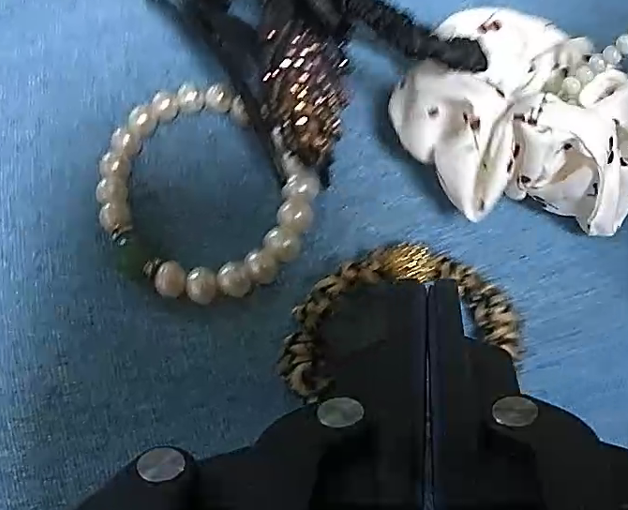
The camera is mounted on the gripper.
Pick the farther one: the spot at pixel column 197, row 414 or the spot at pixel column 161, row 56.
spot at pixel column 161, row 56

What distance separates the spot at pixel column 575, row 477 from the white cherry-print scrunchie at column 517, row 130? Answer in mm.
117

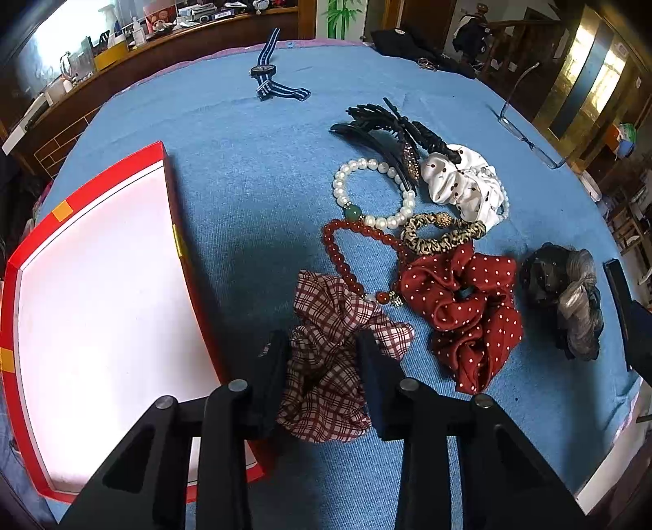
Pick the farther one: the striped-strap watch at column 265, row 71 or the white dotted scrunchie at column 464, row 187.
striped-strap watch

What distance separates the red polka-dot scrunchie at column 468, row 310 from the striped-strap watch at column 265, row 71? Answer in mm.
399

